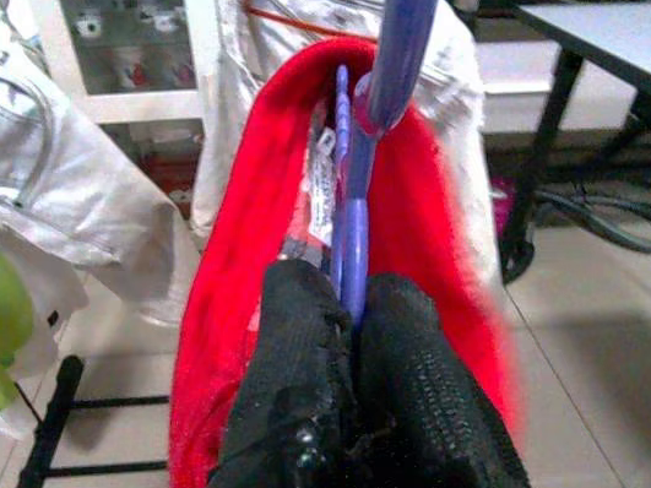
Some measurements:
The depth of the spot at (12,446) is 88 cm.
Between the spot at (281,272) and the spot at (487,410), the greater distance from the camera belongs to the spot at (281,272).
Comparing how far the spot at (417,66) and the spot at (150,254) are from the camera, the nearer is the spot at (417,66).
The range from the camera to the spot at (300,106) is 17 cm.
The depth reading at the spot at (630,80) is 50 cm.
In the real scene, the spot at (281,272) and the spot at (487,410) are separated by 4 cm, point to point.
